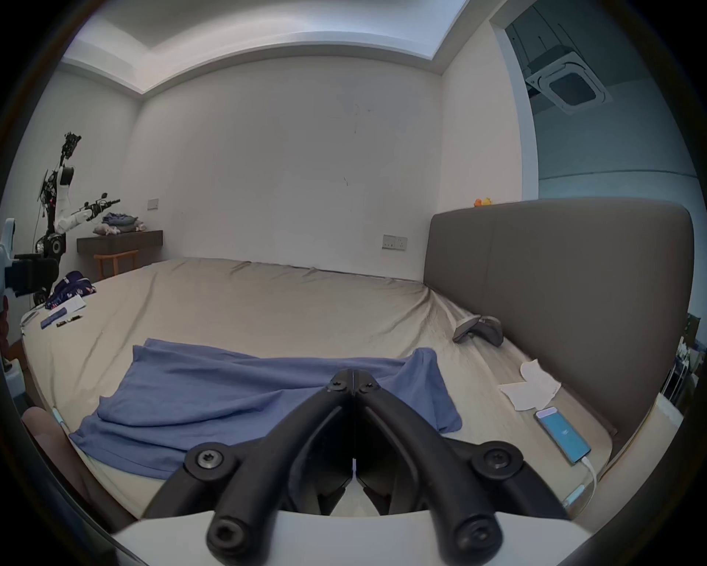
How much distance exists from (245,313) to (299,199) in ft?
3.256

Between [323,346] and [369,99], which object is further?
[369,99]

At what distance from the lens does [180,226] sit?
1342mm

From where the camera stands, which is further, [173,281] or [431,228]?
[431,228]

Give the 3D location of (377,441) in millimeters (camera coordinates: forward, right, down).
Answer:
(66, 10, 61)

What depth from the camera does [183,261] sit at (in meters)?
1.271

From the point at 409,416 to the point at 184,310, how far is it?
777 mm

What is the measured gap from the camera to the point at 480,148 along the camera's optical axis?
77.6 centimetres

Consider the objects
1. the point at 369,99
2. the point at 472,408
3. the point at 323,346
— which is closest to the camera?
the point at 472,408

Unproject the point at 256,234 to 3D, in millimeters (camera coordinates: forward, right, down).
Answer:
(1397, -711, -357)

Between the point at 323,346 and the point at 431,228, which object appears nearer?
the point at 323,346

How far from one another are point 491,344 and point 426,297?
488mm

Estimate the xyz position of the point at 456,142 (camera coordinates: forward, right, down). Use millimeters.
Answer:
(1004, 642, -878)

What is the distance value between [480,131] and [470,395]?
115.3cm

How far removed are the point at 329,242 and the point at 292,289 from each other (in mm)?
589

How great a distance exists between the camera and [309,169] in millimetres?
1301

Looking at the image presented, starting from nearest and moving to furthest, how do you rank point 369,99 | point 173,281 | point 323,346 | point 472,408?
point 472,408, point 323,346, point 173,281, point 369,99

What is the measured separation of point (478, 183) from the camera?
0.839m

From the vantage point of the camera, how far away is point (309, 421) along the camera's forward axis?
0.063 metres

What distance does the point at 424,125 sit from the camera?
1.228m

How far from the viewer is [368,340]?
1.826ft

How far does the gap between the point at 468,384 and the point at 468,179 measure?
1024mm

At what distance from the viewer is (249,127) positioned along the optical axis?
118.3 centimetres
